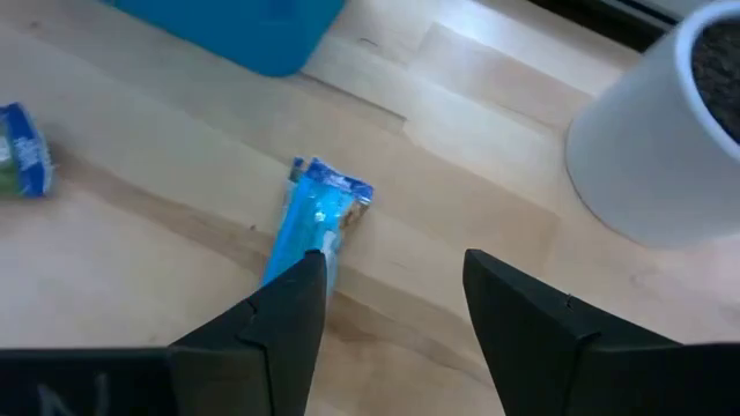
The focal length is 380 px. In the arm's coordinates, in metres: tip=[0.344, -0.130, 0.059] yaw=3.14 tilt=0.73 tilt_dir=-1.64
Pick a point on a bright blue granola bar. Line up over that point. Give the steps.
Bright blue granola bar: at (315, 210)
Spot straight below the gripper: (382, 301)
Error right in the image: about -0.031 m
Error up in the image: about 0.036 m
Image right, in the arm's axes = (cos(yaw), sin(yaw)) = (cos(3.14), sin(3.14)) = (-1.000, 0.002)
Image up, in the arm's axes = (-sin(yaw), cos(yaw)) = (-0.002, -1.000)
Move = error right * image right + error up * image up = -0.031 * (-1.000, 0.002) + 0.036 * (-0.002, -1.000) = (0.031, -0.036) m
Goal = tip + move = (0.344, -0.130) + (0.031, -0.036) = (0.375, -0.166) m
Length of the move = sqrt(0.031^2 + (-0.036)^2) = 0.048 m
Lined up already (within 0.02 m)? 0.048 >= 0.02, so no
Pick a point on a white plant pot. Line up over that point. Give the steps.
White plant pot: at (671, 139)
Spot straight below the gripper: (382, 301)
Error right in the image: about 0.113 m
Error up in the image: about 0.058 m
Image right, in the arm's axes = (cos(yaw), sin(yaw)) = (cos(3.14), sin(3.14)) = (-1.000, 0.002)
Image up, in the arm's axes = (-sin(yaw), cos(yaw)) = (-0.002, -1.000)
Move = error right * image right + error up * image up = 0.113 * (-1.000, 0.002) + 0.058 * (-0.002, -1.000) = (-0.113, -0.058) m
Goal = tip + move = (0.344, -0.130) + (-0.113, -0.058) = (0.231, -0.188) m
Length of the move = sqrt((-0.113)^2 + (-0.058)^2) = 0.127 m
Lined up already (within 0.02 m)? 0.127 >= 0.02, so no
